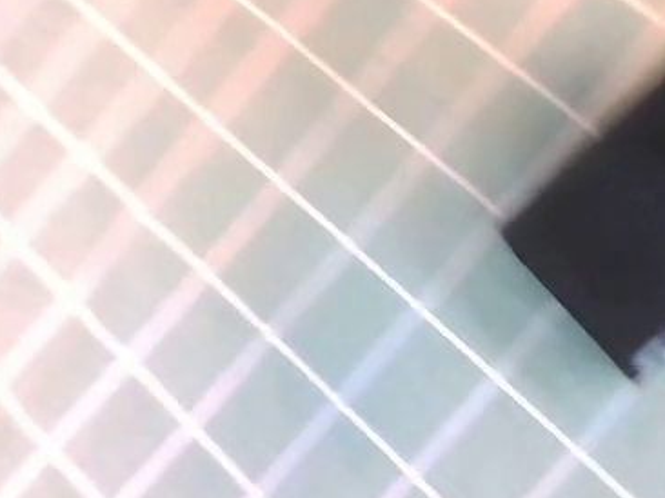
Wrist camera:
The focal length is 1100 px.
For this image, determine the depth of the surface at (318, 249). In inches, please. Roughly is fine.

Approximately 17 in

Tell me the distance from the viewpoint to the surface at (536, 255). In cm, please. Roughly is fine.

Approximately 37 cm

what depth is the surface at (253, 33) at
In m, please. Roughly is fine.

Approximately 0.47 m

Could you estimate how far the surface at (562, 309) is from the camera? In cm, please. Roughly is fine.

Approximately 40 cm

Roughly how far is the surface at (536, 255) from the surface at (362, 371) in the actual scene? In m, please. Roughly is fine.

Approximately 0.09 m

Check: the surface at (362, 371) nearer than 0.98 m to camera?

Yes

